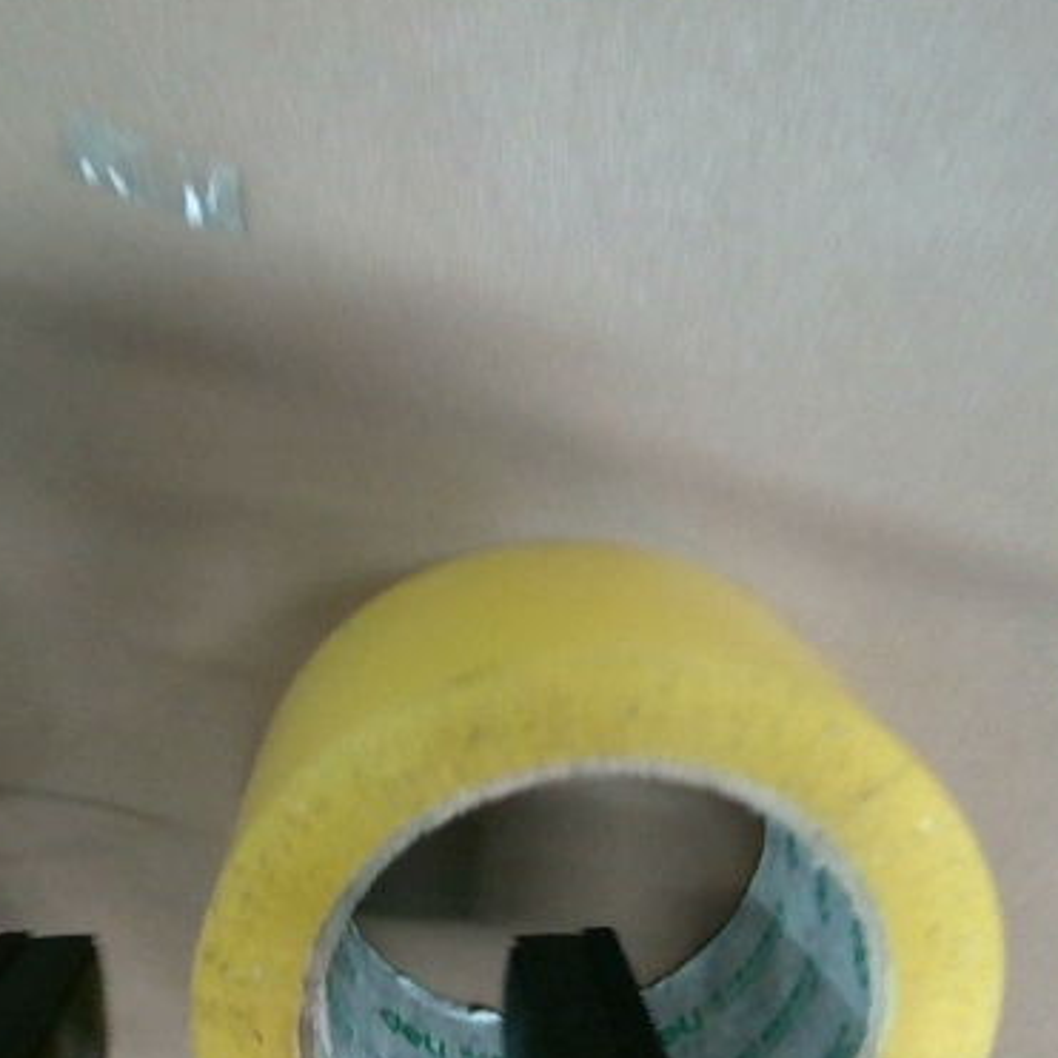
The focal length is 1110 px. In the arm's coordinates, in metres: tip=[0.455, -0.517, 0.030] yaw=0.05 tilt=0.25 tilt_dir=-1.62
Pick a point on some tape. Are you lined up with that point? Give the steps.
Tape: at (594, 874)
Going straight down, the gripper lands at: (305, 1003)
Gap right in the image: about 0.049 m
Gap up in the image: about -0.004 m
Image right, in the arm's axes = (cos(yaw), sin(yaw)) = (cos(0.05), sin(0.05)) = (0.999, 0.050)
Image up, in the arm's axes = (-sin(yaw), cos(yaw)) = (-0.050, 0.999)
Move = gap right * image right + gap up * image up = 0.049 * (0.999, 0.050) + (-0.004) * (-0.050, 0.999) = (0.049, -0.002) m
Goal = tip + move = (0.455, -0.517) + (0.049, -0.002) = (0.504, -0.519) m
Length of the move = sqrt(0.049^2 + (-0.002)^2) = 0.049 m
Lined up (within 0.02 m)? 0.049 >= 0.02, so no
